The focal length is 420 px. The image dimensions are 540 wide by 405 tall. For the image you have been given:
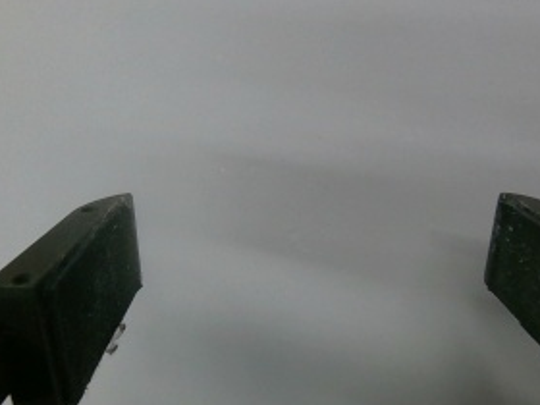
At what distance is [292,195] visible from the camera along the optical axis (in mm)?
127

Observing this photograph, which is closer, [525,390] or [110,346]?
[525,390]

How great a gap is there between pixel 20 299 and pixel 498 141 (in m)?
0.12

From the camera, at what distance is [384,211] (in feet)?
0.39

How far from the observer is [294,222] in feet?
0.41

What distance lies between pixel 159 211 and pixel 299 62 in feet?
0.22

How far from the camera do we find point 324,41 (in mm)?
135

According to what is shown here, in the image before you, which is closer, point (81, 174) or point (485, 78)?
point (485, 78)

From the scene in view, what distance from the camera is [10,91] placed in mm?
163

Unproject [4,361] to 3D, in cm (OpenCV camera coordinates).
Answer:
(-4.0, 2.4, 6.4)

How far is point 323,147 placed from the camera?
5.05 inches

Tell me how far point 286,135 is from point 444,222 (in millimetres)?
53

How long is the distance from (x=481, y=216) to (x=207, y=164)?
0.08m

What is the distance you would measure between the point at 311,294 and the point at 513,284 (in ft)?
0.17

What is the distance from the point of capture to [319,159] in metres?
0.13

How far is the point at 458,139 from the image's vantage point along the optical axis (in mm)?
119

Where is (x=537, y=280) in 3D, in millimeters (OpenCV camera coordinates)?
(51, 15, 78)

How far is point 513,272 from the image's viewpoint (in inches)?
3.33

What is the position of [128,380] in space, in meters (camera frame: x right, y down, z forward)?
(-0.043, 0.054, 0.128)

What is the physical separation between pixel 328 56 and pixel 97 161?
87mm
